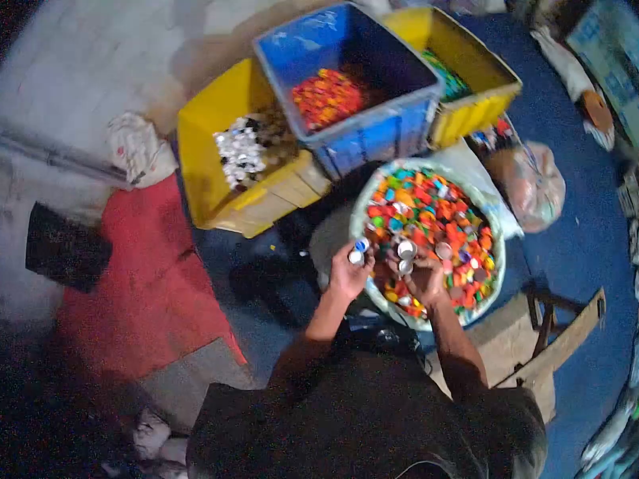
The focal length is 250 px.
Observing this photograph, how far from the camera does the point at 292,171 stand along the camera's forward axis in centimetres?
68.7

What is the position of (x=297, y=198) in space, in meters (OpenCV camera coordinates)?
(-0.076, -0.142, 0.846)

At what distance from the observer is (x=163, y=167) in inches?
57.95

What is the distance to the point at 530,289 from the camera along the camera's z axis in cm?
111.5

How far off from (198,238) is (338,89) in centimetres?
134.4

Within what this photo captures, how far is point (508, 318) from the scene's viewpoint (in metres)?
1.114

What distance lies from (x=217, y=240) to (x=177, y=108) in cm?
96.0

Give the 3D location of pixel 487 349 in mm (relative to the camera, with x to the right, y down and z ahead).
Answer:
(957, 638, 1061)

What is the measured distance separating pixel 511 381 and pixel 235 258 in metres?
1.640

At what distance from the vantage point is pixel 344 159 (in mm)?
695

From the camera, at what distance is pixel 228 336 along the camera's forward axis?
4.996ft

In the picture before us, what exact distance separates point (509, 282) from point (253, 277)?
5.375 feet

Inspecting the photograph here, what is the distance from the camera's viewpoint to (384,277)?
0.611 m

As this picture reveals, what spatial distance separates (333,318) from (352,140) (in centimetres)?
45.4

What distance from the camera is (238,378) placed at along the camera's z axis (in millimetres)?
1430

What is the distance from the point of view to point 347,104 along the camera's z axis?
907mm

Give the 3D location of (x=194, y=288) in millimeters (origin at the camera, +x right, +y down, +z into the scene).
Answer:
(-919, 358, 1609)
